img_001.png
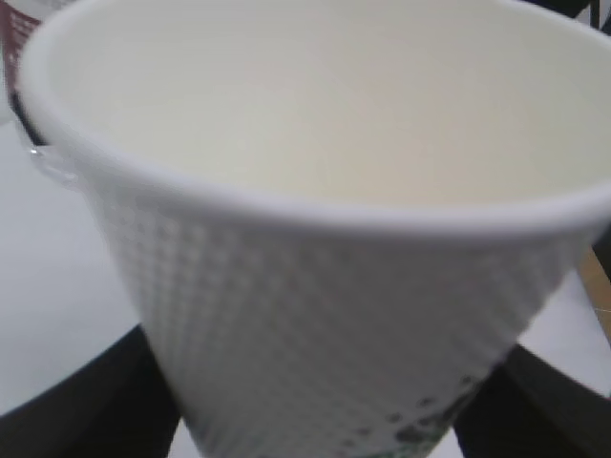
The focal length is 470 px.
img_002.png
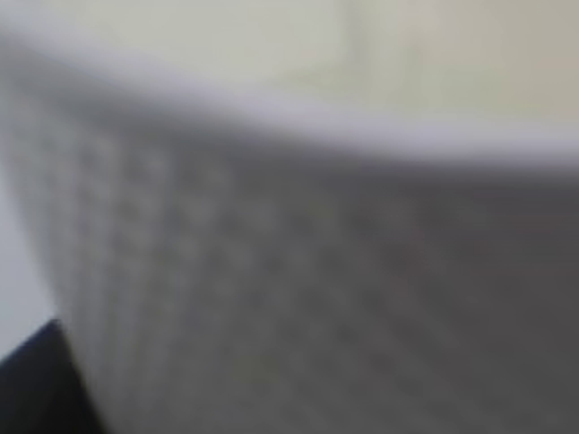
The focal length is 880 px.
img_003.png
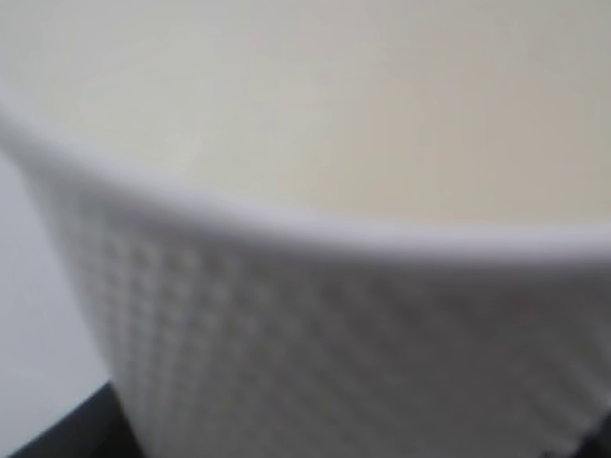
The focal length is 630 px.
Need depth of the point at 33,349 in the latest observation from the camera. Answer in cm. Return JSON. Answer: {"estimate_cm": 26}
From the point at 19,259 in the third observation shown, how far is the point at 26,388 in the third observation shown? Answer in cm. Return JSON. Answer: {"estimate_cm": 8}
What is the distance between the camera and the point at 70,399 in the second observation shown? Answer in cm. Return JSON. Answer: {"estimate_cm": 9}
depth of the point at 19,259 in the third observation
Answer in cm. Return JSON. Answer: {"estimate_cm": 30}
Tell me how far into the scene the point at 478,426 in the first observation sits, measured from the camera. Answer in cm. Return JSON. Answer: {"estimate_cm": 10}
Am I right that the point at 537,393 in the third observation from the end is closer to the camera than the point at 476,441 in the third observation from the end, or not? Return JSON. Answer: {"estimate": true}
